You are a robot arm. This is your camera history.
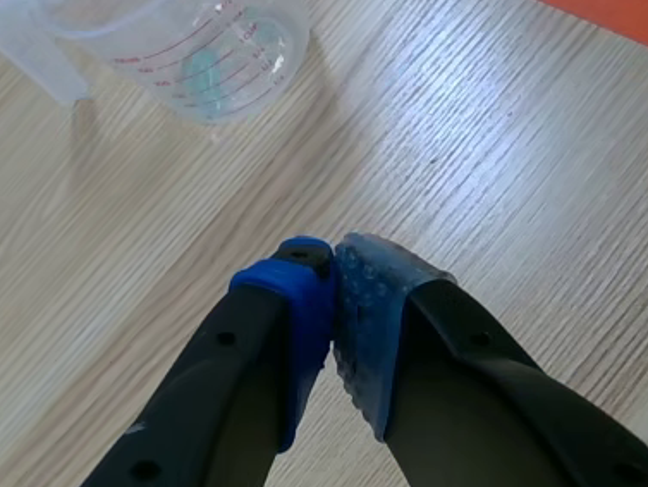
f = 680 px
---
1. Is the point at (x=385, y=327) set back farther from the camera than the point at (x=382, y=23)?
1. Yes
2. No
2
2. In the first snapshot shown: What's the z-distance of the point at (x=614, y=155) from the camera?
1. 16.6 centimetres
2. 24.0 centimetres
2
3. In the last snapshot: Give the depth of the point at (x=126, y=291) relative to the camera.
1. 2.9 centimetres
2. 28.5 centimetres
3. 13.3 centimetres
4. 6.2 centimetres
2
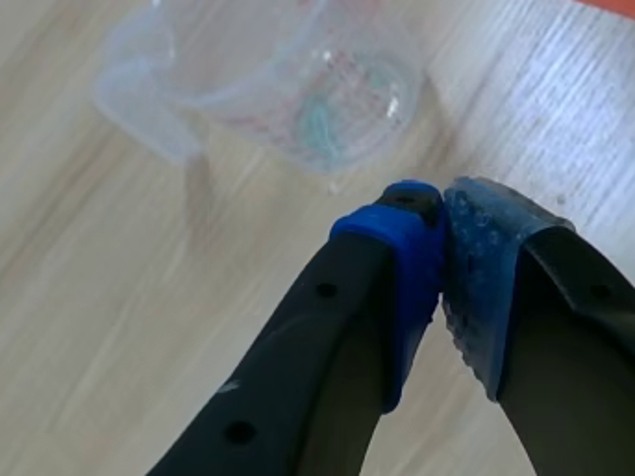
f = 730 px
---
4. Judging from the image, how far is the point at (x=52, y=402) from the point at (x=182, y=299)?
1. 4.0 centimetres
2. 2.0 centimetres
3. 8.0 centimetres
3
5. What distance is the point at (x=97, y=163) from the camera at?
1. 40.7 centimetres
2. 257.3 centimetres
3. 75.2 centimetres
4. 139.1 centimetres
1
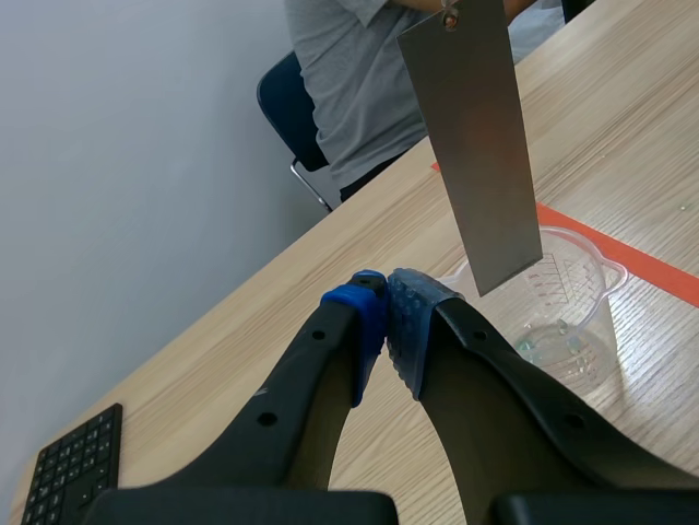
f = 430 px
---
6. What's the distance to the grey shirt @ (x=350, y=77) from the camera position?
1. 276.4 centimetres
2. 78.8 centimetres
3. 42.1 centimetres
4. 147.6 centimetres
2
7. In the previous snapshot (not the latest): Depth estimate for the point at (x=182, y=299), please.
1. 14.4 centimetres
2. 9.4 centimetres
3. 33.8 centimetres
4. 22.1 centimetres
3
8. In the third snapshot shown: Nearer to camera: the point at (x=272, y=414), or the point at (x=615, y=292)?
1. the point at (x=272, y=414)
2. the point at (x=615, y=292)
1
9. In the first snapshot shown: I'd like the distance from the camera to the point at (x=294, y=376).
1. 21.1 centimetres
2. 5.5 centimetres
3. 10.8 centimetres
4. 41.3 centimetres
3
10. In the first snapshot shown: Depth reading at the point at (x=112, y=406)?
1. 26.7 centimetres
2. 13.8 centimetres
1
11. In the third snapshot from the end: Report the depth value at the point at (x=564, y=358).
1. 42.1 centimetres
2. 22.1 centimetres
2
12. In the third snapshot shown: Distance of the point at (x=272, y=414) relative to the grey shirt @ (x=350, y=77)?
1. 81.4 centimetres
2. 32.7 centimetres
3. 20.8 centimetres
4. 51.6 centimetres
1
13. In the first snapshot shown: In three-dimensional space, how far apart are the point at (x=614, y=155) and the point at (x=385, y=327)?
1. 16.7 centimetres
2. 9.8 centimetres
1
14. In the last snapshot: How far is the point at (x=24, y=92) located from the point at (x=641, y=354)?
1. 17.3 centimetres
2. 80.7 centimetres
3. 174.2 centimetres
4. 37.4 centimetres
2
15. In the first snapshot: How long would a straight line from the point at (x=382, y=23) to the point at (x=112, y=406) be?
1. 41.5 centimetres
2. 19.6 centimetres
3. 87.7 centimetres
2
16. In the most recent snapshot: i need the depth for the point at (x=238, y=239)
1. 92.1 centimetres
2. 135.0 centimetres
1
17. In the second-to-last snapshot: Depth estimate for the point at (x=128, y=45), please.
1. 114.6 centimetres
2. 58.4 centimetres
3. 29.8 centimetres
3
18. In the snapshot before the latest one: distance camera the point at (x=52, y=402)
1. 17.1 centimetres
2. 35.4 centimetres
2
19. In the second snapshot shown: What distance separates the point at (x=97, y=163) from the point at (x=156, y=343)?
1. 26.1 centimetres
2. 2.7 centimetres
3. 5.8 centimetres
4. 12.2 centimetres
4
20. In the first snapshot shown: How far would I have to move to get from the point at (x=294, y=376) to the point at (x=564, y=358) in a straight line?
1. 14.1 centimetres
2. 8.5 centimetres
1
